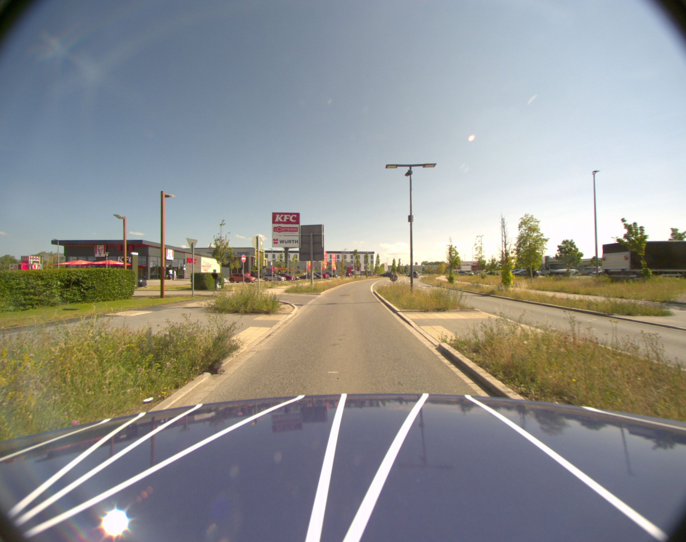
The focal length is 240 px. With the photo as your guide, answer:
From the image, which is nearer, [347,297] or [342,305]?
[342,305]

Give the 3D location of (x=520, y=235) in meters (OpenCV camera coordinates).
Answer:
(17.91, -3.85, 24.54)

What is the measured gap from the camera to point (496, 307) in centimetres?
1135

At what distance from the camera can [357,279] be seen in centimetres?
4447

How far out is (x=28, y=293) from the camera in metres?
8.66

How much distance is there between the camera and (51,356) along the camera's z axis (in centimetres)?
392

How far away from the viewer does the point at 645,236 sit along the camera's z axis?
1819cm

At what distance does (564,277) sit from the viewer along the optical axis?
26.7 m

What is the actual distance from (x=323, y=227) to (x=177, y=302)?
14173 mm

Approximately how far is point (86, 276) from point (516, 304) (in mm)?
20154

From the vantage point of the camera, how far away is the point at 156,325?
7.14 meters

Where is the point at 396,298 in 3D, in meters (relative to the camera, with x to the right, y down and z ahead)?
(2.49, 1.19, 11.61)

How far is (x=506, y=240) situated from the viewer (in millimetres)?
16159

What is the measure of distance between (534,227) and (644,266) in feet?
25.9

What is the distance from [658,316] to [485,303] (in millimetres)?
5510

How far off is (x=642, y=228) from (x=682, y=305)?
1106 cm

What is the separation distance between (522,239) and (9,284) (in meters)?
33.2

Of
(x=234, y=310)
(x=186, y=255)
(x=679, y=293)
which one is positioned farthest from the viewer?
(x=186, y=255)

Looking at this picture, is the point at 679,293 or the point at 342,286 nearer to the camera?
the point at 679,293

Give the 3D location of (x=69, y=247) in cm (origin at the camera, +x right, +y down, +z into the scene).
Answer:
(-4626, -434, 4059)

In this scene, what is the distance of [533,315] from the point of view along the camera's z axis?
9332mm

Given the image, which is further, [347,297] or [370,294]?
[370,294]

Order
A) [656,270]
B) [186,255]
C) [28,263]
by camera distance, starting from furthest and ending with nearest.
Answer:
1. [186,255]
2. [28,263]
3. [656,270]
